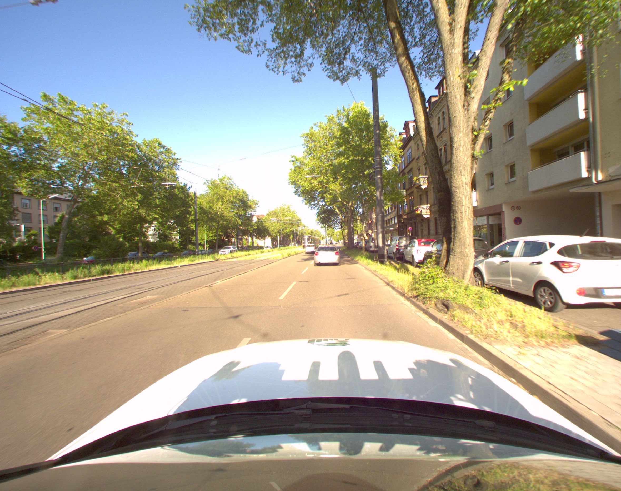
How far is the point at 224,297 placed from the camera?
7884 millimetres

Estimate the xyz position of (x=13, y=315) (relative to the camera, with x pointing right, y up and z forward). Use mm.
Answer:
(-7292, -1690, 6757)

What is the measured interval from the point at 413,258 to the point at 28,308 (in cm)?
1461

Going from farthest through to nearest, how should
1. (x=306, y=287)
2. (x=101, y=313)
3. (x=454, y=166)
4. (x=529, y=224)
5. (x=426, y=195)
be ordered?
1. (x=426, y=195)
2. (x=529, y=224)
3. (x=306, y=287)
4. (x=101, y=313)
5. (x=454, y=166)

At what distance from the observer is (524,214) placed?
17.3 metres

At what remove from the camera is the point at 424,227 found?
34014 mm

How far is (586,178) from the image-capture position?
11.5 m

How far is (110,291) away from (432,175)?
38.0 ft

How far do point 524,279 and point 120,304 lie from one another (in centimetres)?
1025

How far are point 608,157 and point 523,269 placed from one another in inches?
427

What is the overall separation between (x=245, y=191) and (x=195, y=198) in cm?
1859

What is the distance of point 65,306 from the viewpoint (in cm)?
743

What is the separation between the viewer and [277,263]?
20382mm

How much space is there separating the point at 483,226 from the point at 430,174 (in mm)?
19588

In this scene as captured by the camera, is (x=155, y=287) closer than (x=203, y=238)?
Yes

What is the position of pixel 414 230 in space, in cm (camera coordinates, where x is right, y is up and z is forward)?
(1631, 236, 3895)

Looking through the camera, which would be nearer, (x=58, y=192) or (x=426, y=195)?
(x=58, y=192)

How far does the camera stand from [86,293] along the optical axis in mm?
9484

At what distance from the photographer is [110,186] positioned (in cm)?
2868

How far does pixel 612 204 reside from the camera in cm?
1053

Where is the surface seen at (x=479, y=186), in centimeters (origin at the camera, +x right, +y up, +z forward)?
(1409, 485, 2038)

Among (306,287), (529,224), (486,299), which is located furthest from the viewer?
(529,224)
